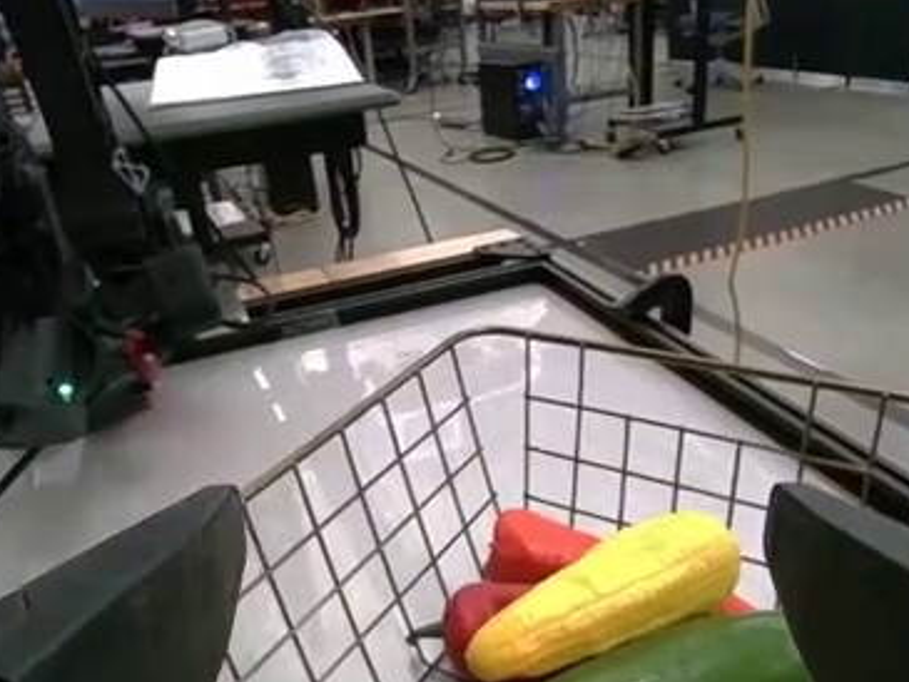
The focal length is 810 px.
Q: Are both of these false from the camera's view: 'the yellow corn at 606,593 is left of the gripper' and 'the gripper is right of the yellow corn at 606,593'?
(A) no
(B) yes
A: (B)
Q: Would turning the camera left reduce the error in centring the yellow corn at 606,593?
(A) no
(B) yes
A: (A)
